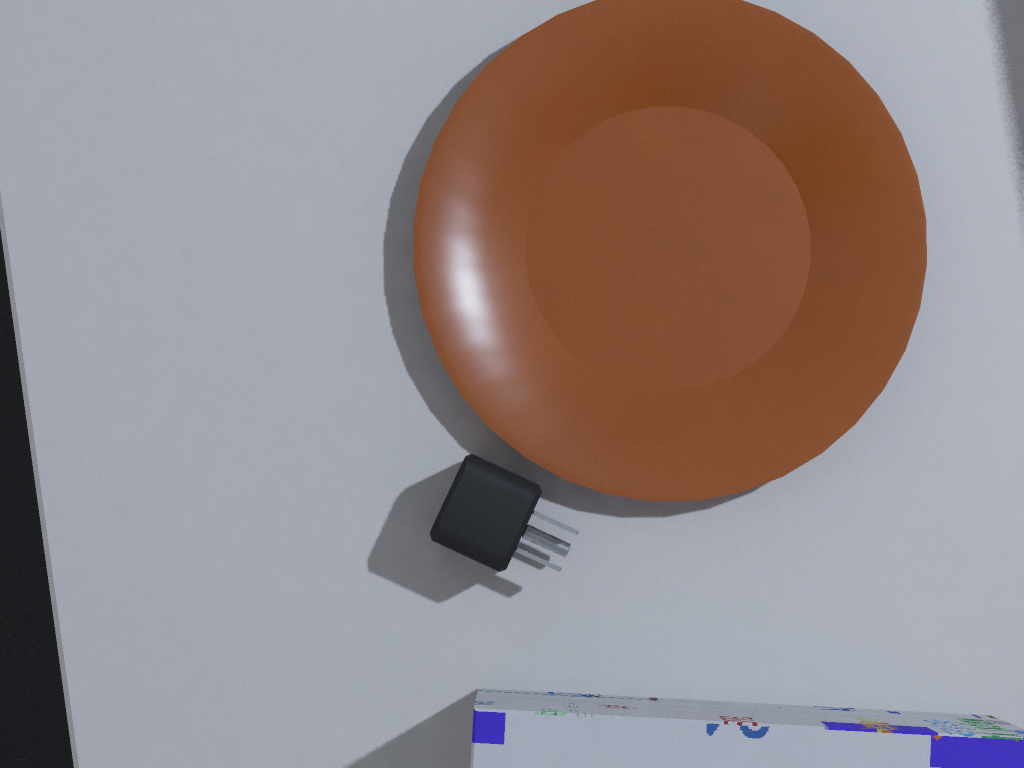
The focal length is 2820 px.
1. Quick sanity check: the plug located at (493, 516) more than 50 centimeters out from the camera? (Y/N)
Y
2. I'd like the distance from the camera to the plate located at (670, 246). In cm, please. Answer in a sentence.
The plate located at (670, 246) sits about 90.8 centimeters away.
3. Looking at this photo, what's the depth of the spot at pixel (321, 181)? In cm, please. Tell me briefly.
Depth: 91.3 centimeters.
